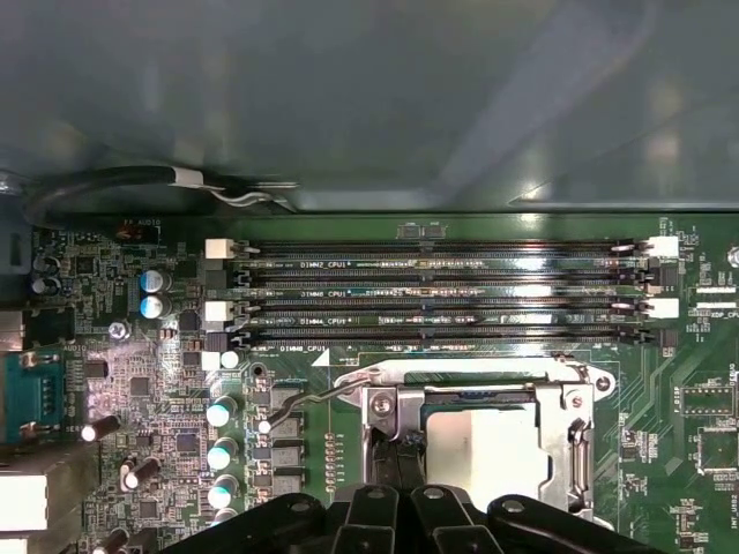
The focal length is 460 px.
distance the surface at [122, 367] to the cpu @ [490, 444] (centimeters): 13.6
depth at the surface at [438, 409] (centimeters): 16.3
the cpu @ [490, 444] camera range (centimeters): 16.2
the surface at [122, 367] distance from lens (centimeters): 16.7
